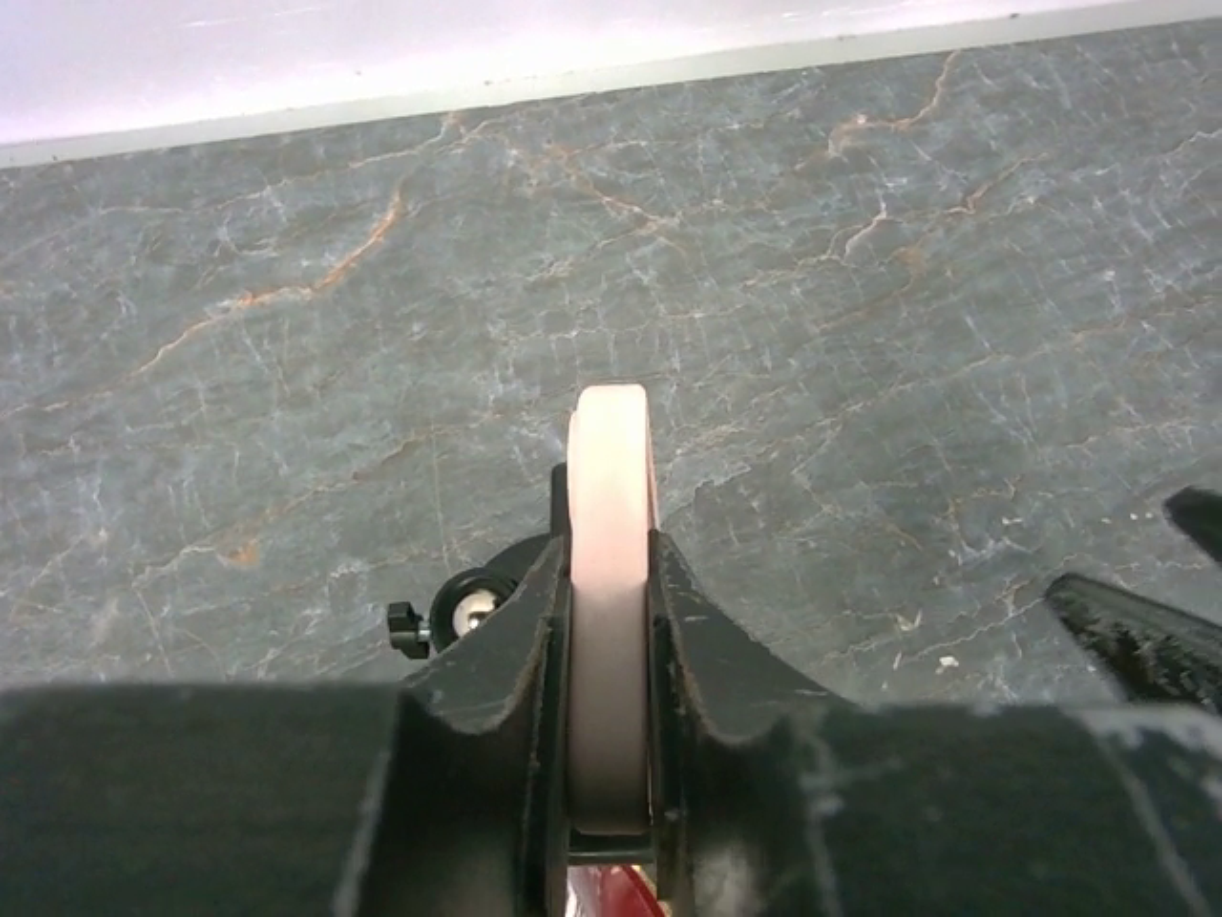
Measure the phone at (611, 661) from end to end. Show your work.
Real size ~ 6.9 cm
Endpoints: (611, 384), (611, 831)
Size in pixels = 831 - 384 = 447 px
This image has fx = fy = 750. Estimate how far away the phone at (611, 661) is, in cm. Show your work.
Distance from the camera = focal length * real size / size in pixels = 750 * 6.9 / 447 = 11.6 cm
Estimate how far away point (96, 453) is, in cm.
40.9
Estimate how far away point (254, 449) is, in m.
0.40
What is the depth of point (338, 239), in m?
0.44
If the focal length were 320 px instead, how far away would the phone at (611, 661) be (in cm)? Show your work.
Distance from the camera = focal length * real size / size in pixels = 320 * 6.9 / 447 = 4.9 cm
